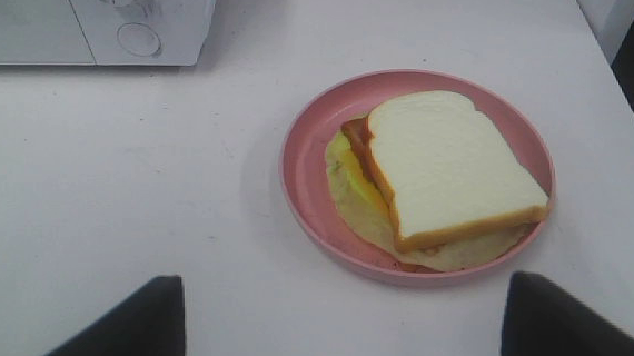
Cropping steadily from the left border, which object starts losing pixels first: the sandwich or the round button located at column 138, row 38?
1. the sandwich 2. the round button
2

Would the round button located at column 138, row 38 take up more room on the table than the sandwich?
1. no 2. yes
1

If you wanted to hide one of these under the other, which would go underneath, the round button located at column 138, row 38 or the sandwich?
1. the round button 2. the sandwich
1

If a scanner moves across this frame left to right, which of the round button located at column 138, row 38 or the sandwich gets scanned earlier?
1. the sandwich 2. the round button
2

